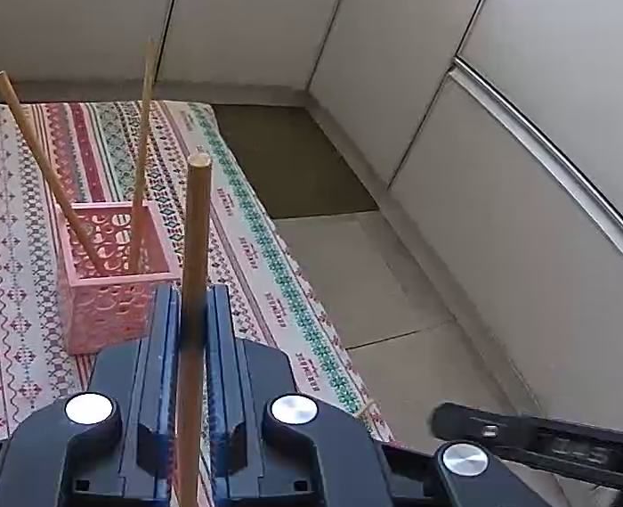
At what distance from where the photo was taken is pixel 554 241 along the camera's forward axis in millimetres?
830

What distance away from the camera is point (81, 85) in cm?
104.8

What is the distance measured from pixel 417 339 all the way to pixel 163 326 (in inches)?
37.18

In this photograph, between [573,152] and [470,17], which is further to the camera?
[470,17]

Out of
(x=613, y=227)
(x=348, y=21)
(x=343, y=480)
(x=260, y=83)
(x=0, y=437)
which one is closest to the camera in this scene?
(x=343, y=480)

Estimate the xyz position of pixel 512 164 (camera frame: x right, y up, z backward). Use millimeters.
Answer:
(345, 137, -882)

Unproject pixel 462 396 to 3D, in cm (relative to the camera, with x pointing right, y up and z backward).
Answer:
(27.8, -26.1, -94.8)

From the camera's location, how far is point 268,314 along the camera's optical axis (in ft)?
1.674

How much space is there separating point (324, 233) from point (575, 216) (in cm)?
50.7

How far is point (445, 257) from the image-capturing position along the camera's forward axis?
104.2 centimetres

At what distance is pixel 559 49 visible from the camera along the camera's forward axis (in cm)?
75.9

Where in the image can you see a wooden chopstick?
(196, 228)

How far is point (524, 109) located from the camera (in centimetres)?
84.0

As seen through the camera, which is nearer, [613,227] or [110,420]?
[110,420]

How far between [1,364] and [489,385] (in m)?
0.862

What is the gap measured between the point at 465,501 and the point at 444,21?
1.018 metres

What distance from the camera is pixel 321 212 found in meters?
1.162

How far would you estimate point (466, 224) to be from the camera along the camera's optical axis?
98.8 centimetres

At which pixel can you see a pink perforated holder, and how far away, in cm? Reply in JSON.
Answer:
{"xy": [118, 289], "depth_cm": 36.0}
